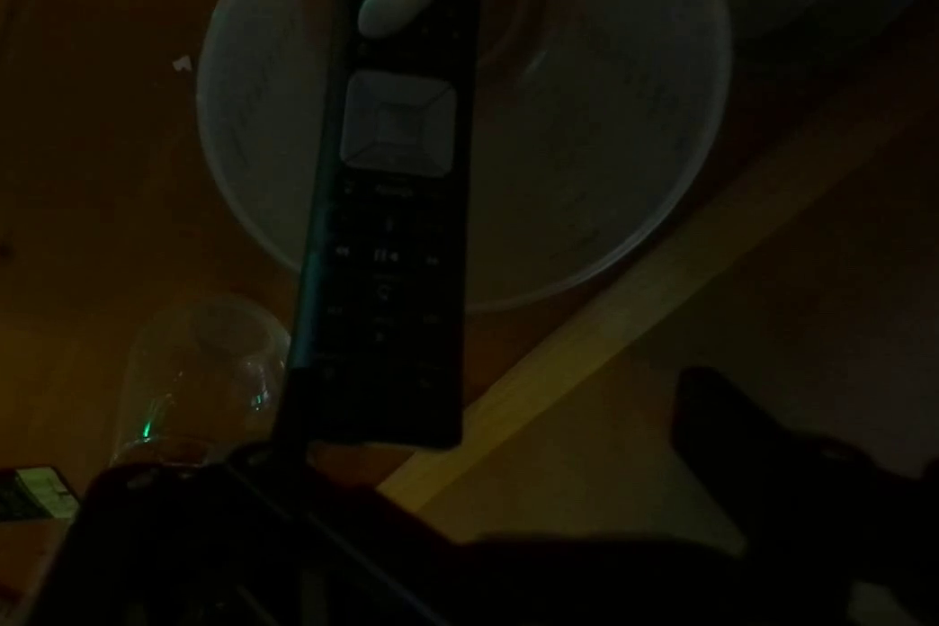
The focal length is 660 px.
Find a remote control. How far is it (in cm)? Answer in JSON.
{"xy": [375, 354], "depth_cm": 18.4}
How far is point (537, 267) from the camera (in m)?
0.218
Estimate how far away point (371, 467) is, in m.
0.470
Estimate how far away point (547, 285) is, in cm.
21.2
